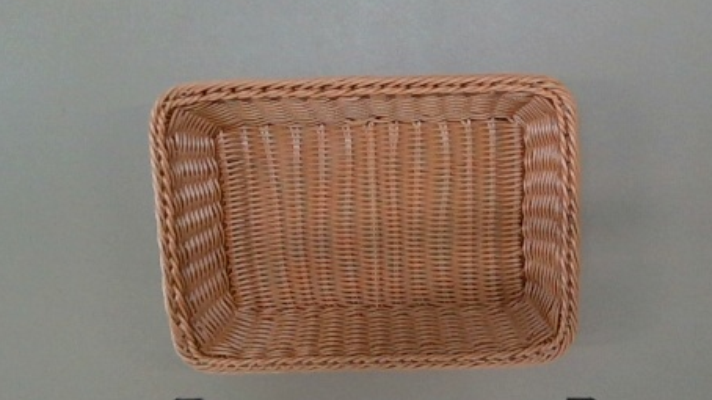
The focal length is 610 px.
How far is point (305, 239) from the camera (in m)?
0.551
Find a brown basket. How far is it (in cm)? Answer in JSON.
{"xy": [355, 223], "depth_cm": 55.0}
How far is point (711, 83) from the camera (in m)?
0.536
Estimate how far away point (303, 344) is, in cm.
52.7
